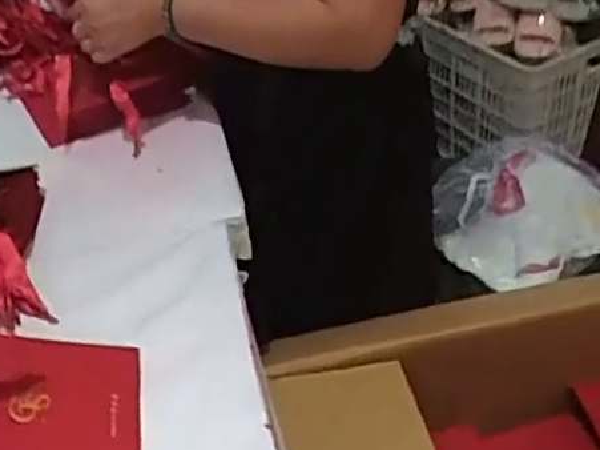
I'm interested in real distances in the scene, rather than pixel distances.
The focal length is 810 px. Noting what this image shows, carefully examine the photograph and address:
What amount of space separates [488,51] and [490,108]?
148 millimetres

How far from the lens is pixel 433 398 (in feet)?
3.28

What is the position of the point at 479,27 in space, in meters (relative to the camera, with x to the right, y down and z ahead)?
(0.380, -0.418, 1.724)

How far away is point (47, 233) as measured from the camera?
0.83m

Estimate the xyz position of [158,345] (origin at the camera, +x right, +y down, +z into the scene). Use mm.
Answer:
(-126, 107, 717)

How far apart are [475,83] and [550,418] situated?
100.7 cm

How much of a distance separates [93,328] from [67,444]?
12.8 centimetres

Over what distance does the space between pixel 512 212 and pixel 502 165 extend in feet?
0.26

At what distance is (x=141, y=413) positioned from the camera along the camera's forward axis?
2.137 ft

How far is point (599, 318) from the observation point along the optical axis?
98.6 cm

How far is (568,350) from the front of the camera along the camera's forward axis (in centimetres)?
101.6

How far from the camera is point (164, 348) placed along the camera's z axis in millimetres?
716

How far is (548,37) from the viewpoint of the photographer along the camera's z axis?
1790mm

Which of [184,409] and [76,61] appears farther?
[76,61]

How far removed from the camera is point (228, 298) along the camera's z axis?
2.483ft

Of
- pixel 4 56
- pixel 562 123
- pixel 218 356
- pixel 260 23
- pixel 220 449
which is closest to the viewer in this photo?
pixel 220 449

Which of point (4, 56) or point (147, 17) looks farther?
point (4, 56)

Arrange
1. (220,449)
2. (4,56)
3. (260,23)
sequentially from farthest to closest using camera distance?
(4,56) → (260,23) → (220,449)

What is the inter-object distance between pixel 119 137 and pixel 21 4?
0.39 metres

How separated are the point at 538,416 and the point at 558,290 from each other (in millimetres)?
166

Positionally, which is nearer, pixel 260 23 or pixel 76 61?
pixel 260 23

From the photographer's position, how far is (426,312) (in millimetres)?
1036

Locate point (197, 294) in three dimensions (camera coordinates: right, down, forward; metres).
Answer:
(-0.097, 0.066, 0.761)
